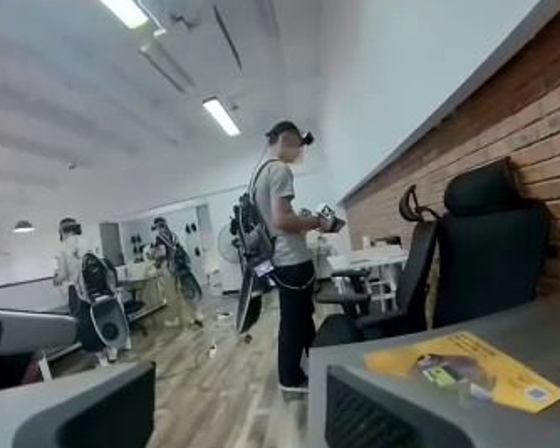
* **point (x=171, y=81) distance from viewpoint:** 2.26 m
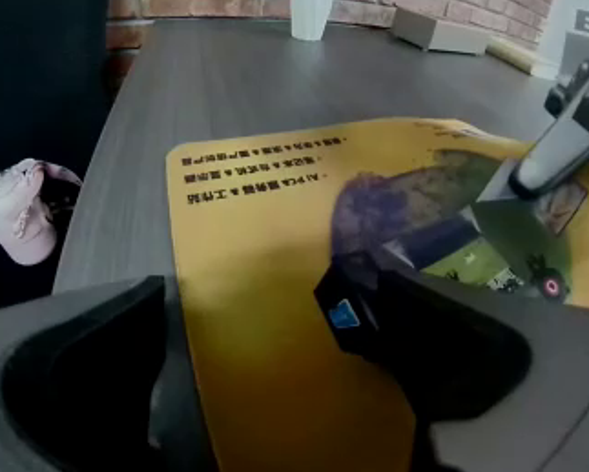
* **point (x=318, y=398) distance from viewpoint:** 0.10 m
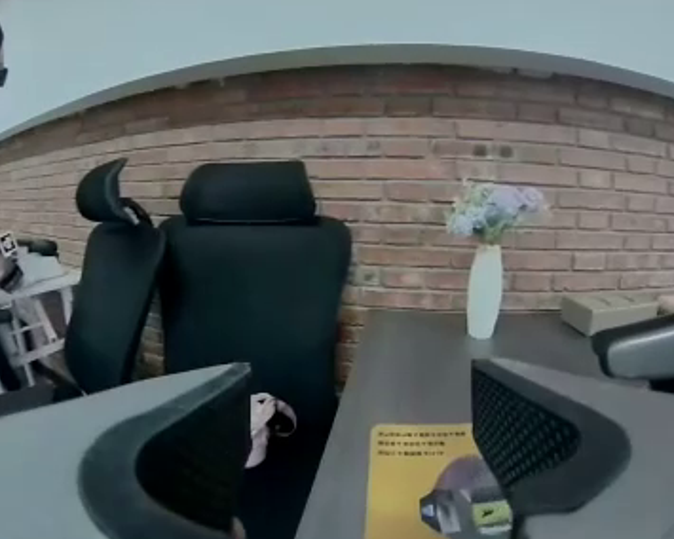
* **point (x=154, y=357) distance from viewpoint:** 1.00 m
